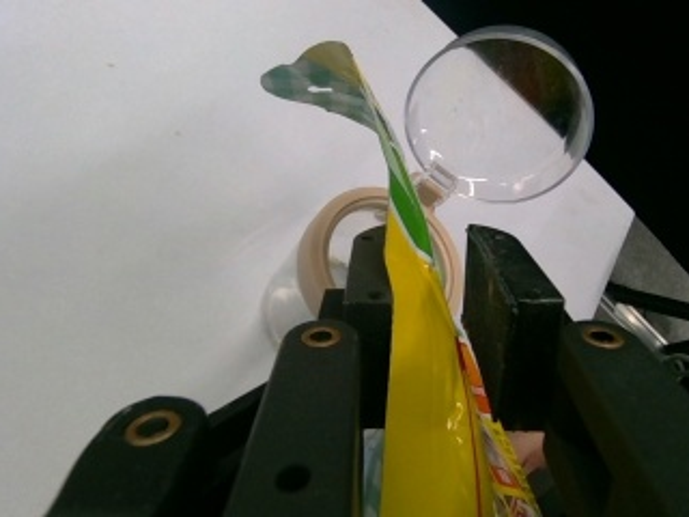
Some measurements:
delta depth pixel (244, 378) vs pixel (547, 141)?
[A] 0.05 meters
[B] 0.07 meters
B
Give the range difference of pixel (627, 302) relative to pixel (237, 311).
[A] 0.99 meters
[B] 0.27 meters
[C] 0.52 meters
A
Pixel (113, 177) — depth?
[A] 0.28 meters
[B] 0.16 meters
A
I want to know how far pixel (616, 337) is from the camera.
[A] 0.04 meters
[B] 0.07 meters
B
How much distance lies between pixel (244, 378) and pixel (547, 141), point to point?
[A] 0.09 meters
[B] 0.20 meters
B
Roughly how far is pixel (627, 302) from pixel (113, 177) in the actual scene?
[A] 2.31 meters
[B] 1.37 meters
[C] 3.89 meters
B
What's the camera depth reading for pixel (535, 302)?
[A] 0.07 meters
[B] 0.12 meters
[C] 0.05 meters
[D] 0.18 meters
A
